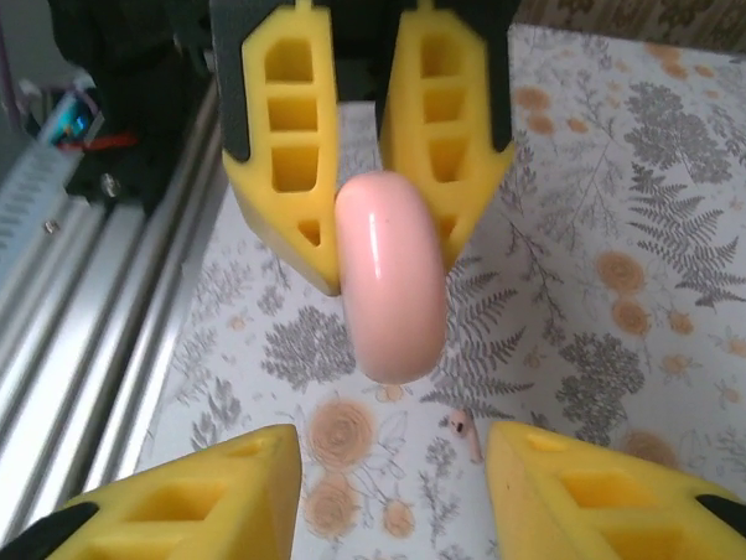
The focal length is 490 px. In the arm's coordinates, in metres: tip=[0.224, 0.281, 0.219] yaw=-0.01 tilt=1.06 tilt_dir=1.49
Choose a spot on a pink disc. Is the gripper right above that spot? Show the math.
Pink disc: pixel (389, 274)
Where the gripper would land: (345, 548)
Gap right in the picture ≈ -0.003 m
Gap up in the picture ≈ 0.028 m
Picture right, in the arm's axes = (cos(yaw), sin(yaw)) = (cos(-0.01), sin(-0.01)) = (1.000, -0.010)
Picture up, in the arm's axes = (-sin(yaw), cos(yaw)) = (0.010, 1.000)
Move = gap right × picture right + gap up × picture up = -0.003 × (1.000, -0.010) + 0.028 × (0.010, 1.000) = (-0.003, 0.028) m
Target = tip + move = (0.224, 0.281) + (-0.003, 0.028) = (0.221, 0.309) m
Distance to move = √((-0.003)² + 0.028²) = 0.028 m
Lined up (within 0.02 m)? 0.028 ≥ 0.02, so no
